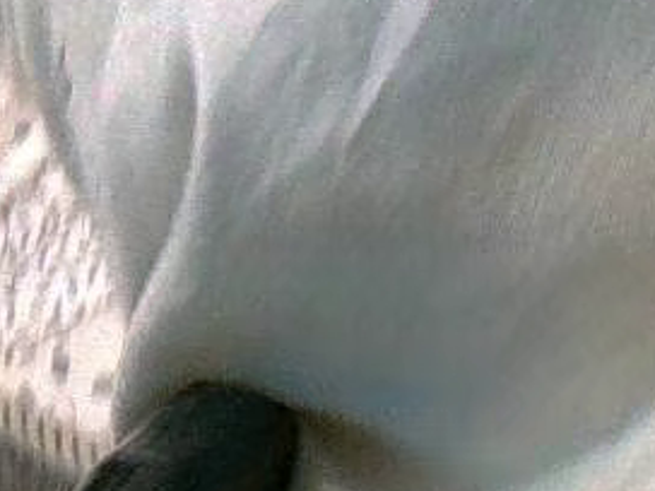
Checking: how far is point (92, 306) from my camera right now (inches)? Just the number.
10.5
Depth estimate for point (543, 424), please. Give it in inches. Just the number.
2.9
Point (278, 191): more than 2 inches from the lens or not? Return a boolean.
true
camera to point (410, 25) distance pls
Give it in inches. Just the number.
2.8
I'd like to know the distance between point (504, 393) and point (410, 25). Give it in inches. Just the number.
1.1
